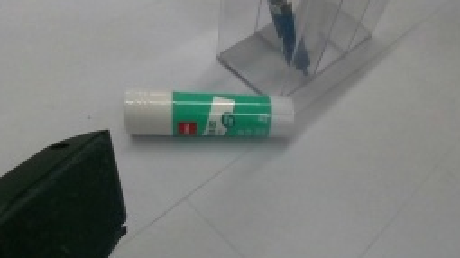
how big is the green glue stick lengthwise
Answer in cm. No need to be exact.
9 centimetres
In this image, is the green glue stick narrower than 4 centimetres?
yep
